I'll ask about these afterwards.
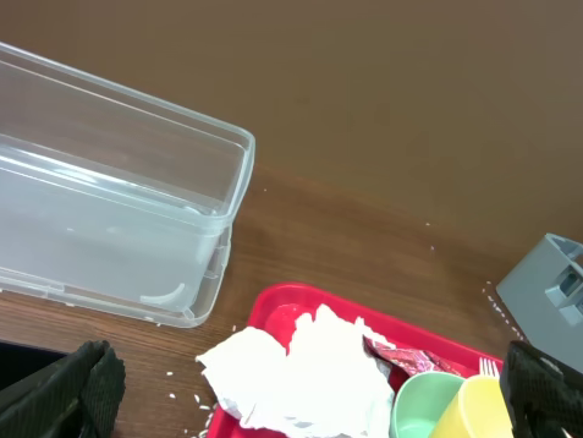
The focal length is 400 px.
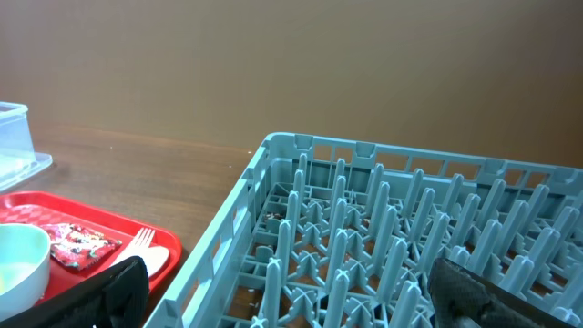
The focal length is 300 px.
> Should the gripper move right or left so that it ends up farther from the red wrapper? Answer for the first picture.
Left.
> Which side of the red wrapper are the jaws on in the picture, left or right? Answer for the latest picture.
Right.
